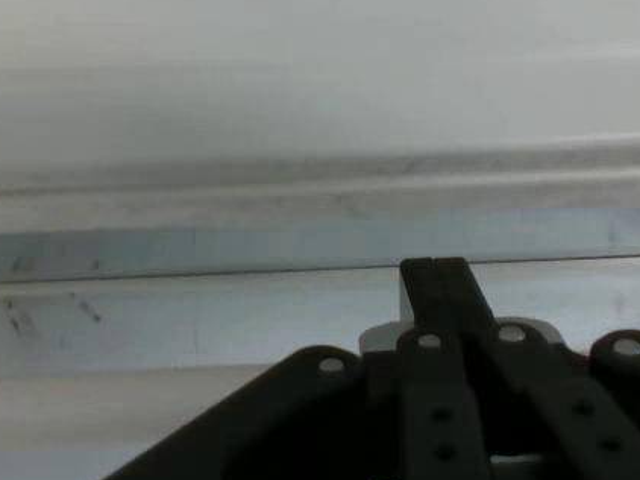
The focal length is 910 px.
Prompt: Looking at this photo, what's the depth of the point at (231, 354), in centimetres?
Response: 51.0 centimetres

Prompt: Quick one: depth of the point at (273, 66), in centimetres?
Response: 19.0 centimetres

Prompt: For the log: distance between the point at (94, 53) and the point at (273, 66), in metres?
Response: 0.037 metres

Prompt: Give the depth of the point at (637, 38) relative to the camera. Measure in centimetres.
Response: 18.9 centimetres

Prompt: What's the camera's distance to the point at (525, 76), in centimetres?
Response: 19.1 centimetres

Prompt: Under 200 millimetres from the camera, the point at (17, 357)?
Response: nope

